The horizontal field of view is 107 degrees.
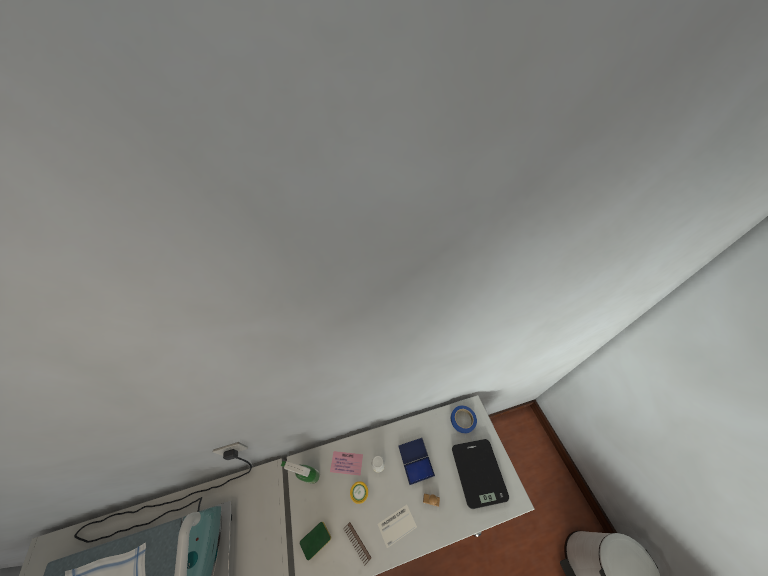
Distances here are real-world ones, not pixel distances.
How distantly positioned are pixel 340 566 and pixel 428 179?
129.2 cm

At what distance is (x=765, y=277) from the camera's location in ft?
2.726

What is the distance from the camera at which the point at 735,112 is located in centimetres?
45.9

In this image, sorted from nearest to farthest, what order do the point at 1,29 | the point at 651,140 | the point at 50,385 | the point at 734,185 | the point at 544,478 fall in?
the point at 1,29 < the point at 651,140 < the point at 50,385 < the point at 734,185 < the point at 544,478

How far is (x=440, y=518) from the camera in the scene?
1.072 metres

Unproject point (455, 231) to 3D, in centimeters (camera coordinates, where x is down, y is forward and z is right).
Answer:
(-9.6, 48.1, 12.1)

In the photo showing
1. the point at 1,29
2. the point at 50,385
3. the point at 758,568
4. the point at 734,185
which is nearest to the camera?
the point at 1,29

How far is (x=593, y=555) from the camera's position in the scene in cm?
139.0

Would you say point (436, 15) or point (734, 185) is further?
point (734, 185)

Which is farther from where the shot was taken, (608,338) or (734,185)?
(608,338)

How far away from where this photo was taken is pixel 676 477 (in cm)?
121.0

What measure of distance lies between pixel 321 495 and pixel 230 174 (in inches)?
48.96

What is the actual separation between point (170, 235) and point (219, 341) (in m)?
0.246

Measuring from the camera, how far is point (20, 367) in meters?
0.432

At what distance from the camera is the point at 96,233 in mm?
317

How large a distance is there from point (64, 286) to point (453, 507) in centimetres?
130.5

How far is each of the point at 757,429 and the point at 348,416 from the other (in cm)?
136.2

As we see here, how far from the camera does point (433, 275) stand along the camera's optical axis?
0.558 m

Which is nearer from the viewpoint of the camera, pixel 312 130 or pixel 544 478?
pixel 312 130

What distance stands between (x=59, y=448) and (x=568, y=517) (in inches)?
92.83

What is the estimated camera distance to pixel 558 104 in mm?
359

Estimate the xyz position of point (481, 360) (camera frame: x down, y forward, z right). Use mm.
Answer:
(266, 1041, 357)

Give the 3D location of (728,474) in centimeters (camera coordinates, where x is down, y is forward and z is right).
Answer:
(67.5, 102.8, 124.6)
